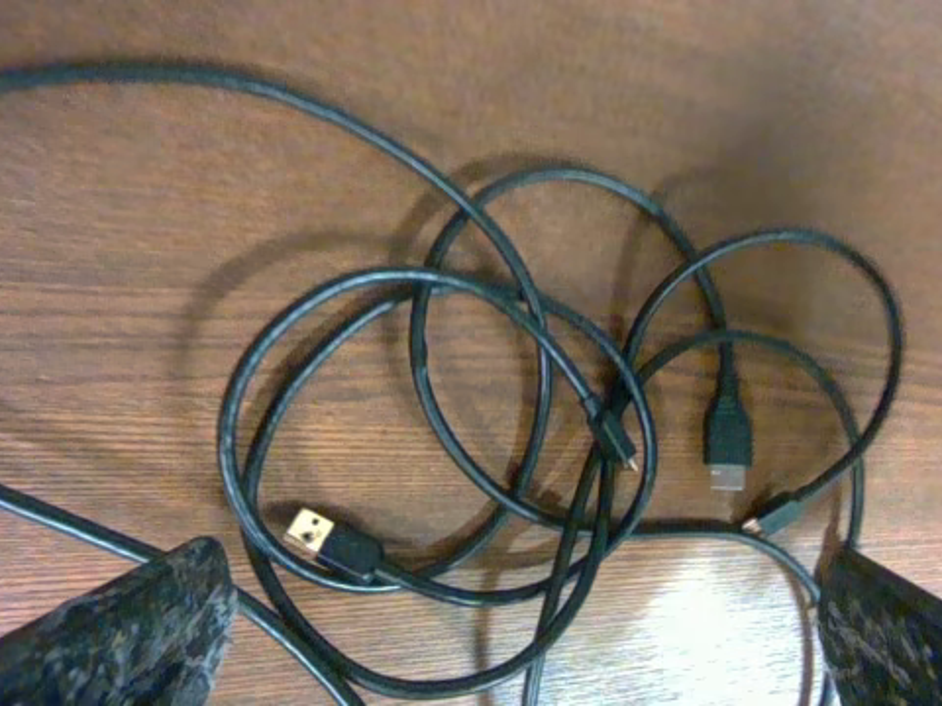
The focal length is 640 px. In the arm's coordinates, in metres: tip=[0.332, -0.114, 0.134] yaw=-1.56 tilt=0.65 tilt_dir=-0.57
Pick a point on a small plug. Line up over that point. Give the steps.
Small plug: pixel (344, 550)
Where the gripper would land: (381, 473)
Gap right in the image ≈ -0.013 m
Gap up in the image ≈ -0.025 m
Image right, in the arm's axes = (cos(yaw), sin(yaw)) = (cos(-1.56), sin(-1.56)) = (0.011, -1.000)
Image up, in the arm's axes = (-sin(yaw), cos(yaw)) = (1.000, 0.011)
Move = gap right × image right + gap up × image up = -0.013 × (0.011, -1.000) + (-0.025) × (1.000, 0.011) = (-0.025, 0.013) m
Goal = tip + move = (0.332, -0.114) + (-0.025, 0.013) = (0.307, -0.101) m
Length of the move = √((-0.025)² + 0.013²) = 0.028 m
Already lined up (within 0.02 m)? 0.028 ≥ 0.02, so no
